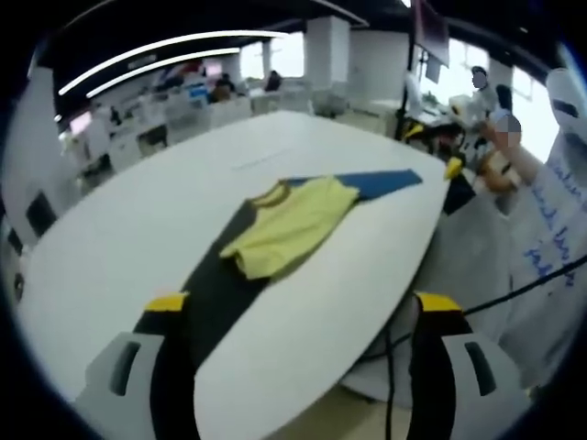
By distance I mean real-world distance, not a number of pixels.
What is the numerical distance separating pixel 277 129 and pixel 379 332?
3.115ft

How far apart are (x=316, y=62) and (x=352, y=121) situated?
1.672 meters

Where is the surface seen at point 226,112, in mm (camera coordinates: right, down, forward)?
(-945, -1304, 2099)

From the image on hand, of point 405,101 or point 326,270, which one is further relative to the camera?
point 405,101

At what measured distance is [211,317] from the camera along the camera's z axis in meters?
0.255

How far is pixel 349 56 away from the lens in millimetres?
3609

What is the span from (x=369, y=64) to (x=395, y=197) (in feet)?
16.100

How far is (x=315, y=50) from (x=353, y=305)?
15.988 feet

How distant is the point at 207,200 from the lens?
0.483 metres

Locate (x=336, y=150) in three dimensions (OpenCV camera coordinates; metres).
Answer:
(0.138, -0.250, 0.722)

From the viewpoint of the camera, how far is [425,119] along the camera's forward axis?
812 millimetres

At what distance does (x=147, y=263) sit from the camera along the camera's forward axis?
0.318m

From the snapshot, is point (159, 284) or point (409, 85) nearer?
point (159, 284)

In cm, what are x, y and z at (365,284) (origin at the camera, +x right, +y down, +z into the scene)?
(11.1, 11.9, 30.7)

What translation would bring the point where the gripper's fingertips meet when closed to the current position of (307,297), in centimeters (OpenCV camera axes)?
(1.4, 8.1, 16.9)

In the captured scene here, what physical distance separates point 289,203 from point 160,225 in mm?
341

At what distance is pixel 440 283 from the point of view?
11.32 inches

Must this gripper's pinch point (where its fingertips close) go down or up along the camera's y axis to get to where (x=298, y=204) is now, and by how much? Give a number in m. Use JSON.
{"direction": "up", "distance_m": 0.075}

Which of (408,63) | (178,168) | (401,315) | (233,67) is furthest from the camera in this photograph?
(233,67)

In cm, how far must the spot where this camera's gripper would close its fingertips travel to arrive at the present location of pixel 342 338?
18.4

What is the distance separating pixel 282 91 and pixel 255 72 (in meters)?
3.547

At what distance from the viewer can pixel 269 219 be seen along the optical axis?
421 millimetres

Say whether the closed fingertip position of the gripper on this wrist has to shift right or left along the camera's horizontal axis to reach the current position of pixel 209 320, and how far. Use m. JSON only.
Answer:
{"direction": "left", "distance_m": 0.141}

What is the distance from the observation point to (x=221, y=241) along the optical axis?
0.375 metres

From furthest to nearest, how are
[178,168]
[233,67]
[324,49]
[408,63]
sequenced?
[233,67] > [324,49] > [408,63] > [178,168]

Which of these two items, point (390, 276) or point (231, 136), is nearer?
point (390, 276)

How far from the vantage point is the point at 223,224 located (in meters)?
0.417
